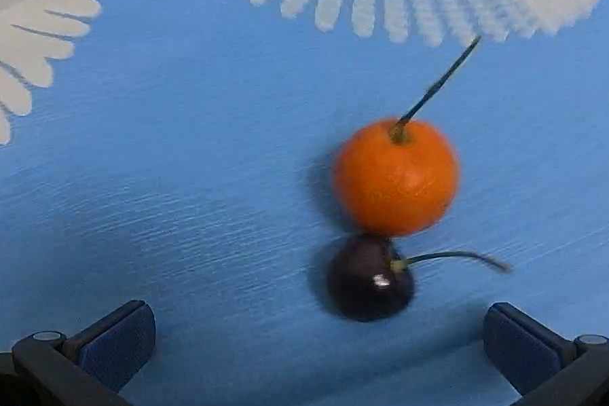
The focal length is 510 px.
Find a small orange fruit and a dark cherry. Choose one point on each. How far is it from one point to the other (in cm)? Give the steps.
Small orange fruit: pixel (394, 176), depth ≈ 14.5 cm
Dark cherry: pixel (371, 284), depth ≈ 14.4 cm
Gap in the image plane ≈ 3.2 cm
Depth gap = 14.5 - 14.4 = 0.1 cm
Distance = sqrt(gap in the image plane^2 + depth gap^2) = sqrt(3.2^2 + 0.1^2) = 3.2 cm
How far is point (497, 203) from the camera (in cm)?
17.2
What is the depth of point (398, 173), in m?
0.145
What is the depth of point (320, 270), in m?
0.161
